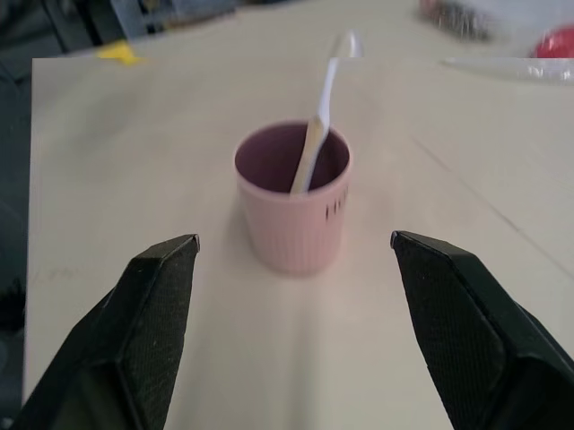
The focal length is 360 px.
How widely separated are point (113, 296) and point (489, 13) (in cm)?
66.6

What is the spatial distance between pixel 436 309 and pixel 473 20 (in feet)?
1.996

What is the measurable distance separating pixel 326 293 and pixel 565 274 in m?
0.179

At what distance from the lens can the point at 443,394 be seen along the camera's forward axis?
0.241 ft

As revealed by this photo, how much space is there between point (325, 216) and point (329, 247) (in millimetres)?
44

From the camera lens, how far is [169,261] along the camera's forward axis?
7.9cm

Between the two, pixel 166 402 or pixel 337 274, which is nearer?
pixel 166 402

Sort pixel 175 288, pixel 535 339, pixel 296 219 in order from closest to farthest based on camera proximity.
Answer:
pixel 535 339 < pixel 175 288 < pixel 296 219

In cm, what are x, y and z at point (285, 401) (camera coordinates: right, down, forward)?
(0.3, 12.0, 22.4)

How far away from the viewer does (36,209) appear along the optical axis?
0.363 meters

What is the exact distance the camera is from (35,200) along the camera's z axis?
37.2cm

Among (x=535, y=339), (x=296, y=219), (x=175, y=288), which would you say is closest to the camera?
(x=535, y=339)

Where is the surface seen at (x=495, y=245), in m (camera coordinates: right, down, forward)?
(0.174, 0.026, 0.285)

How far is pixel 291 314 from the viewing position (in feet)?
0.859

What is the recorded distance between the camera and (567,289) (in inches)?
9.96

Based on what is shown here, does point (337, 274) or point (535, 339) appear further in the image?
point (337, 274)

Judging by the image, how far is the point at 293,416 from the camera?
21.7 cm

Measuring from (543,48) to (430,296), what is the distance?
21.37 inches

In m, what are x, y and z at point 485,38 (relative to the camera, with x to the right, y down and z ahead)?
(0.289, -0.248, 0.496)

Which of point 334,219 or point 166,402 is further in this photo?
point 334,219

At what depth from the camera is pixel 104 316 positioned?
63mm

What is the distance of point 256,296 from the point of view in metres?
0.274

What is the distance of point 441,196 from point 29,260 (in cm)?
38.2
